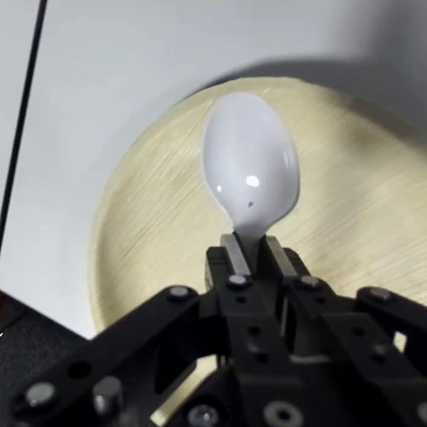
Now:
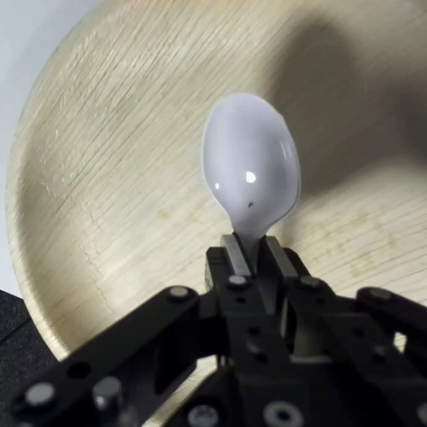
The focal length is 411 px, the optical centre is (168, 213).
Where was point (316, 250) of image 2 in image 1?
hidden
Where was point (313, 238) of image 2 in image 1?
hidden
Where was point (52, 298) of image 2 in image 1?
hidden
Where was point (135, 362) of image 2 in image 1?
on the gripper
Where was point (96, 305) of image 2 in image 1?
hidden
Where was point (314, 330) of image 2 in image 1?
on the gripper
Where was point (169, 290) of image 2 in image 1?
on the gripper
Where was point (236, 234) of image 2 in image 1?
on the gripper
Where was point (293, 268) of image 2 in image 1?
on the gripper
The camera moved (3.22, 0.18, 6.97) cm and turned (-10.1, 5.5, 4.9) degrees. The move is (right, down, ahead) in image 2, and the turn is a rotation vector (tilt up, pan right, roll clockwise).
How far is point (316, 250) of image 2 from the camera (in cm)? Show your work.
Same point in image 1: hidden, so can't triangulate
Depth ≈ 20.7 cm
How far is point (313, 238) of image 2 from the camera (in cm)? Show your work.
Same point in image 1: hidden, so can't triangulate
Depth ≈ 20.5 cm
